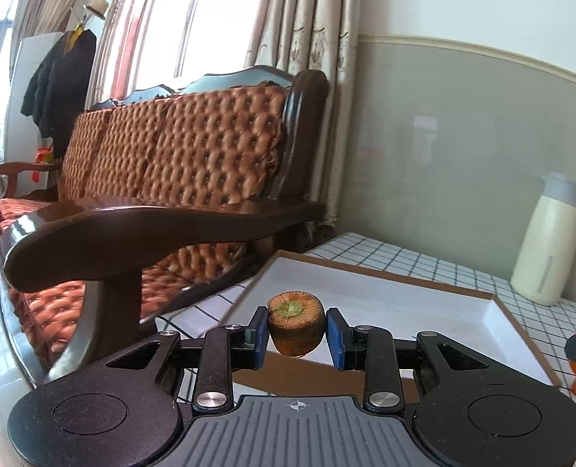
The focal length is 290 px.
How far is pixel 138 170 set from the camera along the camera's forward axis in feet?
2.937

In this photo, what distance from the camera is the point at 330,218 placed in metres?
0.781

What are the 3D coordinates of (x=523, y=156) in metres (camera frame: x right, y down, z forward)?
(0.556, -0.191, 0.518)

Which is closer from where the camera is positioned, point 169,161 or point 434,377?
point 434,377

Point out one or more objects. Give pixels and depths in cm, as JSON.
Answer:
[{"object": "white tray", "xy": [436, 310], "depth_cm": 36.9}]

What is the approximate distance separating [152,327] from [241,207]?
261 mm

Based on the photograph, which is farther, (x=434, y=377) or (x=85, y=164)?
(x=85, y=164)

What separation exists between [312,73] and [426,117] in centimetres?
30.3

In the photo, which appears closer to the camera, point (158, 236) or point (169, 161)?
point (158, 236)

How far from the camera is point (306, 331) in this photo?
128 millimetres

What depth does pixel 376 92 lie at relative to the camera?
0.692 metres

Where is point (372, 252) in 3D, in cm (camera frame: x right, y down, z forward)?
(18.3, 4.0, 62.4)

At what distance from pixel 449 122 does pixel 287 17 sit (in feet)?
1.765

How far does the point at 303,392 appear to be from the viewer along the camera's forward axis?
21.0 cm

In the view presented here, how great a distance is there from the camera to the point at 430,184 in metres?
0.660

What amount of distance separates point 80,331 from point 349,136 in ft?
2.437

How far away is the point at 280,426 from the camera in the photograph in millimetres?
51

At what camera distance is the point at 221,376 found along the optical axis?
0.071 m
